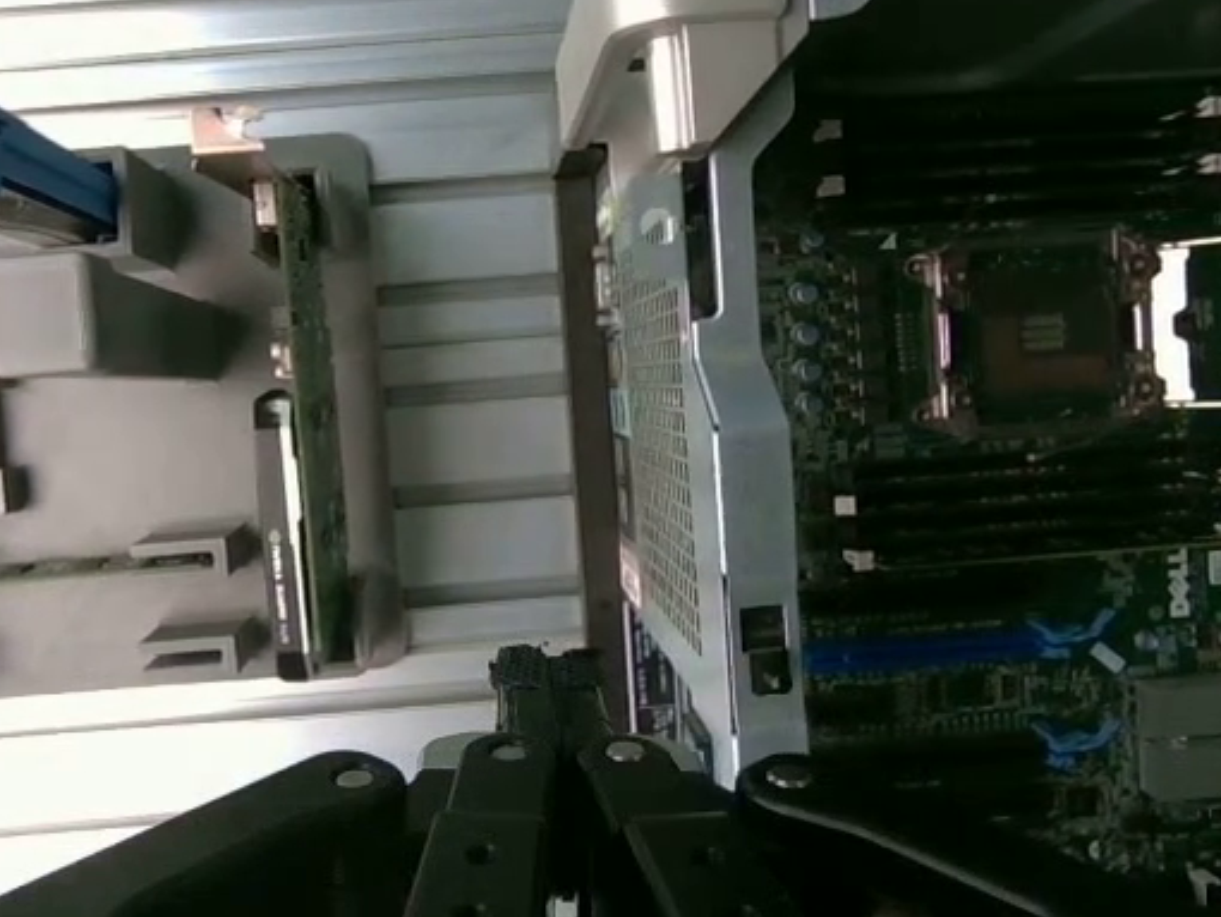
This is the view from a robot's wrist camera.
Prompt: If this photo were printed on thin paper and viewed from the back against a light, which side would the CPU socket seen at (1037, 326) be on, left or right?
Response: Left

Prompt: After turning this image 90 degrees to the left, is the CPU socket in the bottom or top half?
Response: Top

